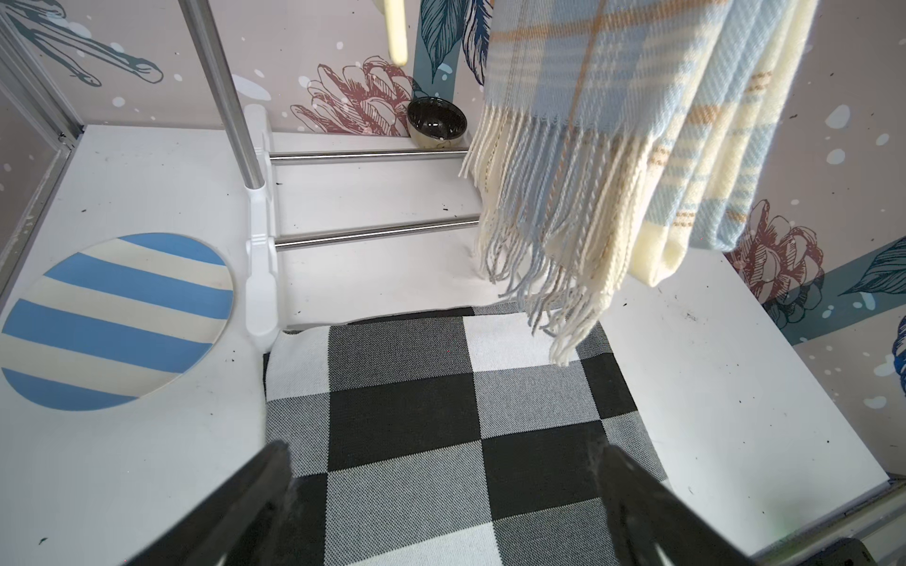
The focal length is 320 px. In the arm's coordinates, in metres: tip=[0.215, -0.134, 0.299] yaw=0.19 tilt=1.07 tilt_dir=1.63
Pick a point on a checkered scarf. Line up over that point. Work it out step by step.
Checkered scarf: pixel (602, 73)
Where the gripper would land: (385, 488)
Error right in the picture ~ 0.097 m
Error up in the picture ~ 0.204 m
Picture right, in the arm's axes = (cos(yaw), sin(yaw)) = (cos(0.19), sin(0.19)) = (0.982, 0.189)
Picture up, in the arm's axes = (-sin(yaw), cos(yaw)) = (-0.189, 0.982)
Move = error right * picture right + error up * picture up = 0.097 * (0.982, 0.189) + 0.204 * (-0.189, 0.982) = (0.057, 0.219) m
Goal = tip + move = (0.215, -0.134) + (0.057, 0.219) = (0.272, 0.085) m
Length of the move = sqrt(0.057**2 + 0.219**2) = 0.226 m
Already lined up (within 0.02 m)? 0.226 >= 0.02, so no
